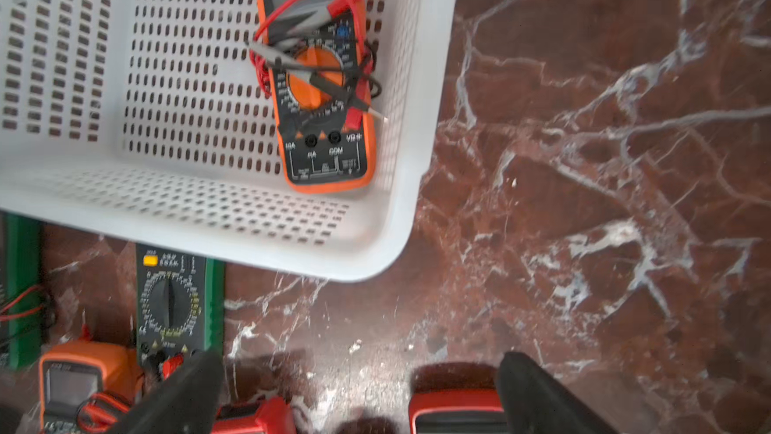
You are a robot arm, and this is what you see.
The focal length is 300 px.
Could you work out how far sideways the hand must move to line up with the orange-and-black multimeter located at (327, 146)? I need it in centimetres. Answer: 2.5 cm to the left.
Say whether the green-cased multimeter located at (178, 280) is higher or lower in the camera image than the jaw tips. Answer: Higher.
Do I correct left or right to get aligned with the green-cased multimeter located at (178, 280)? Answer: Left.
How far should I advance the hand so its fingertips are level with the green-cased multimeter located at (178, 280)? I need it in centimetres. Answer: Approx. 14.8 cm.
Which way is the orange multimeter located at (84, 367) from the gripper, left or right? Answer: Left.
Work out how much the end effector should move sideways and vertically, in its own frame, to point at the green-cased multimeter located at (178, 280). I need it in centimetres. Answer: 16.6 cm to the left, 10.0 cm down.
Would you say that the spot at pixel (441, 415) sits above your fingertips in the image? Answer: No.
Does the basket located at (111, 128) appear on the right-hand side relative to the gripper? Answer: No.
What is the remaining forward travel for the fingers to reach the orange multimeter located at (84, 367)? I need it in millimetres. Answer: Approx. 114 mm.
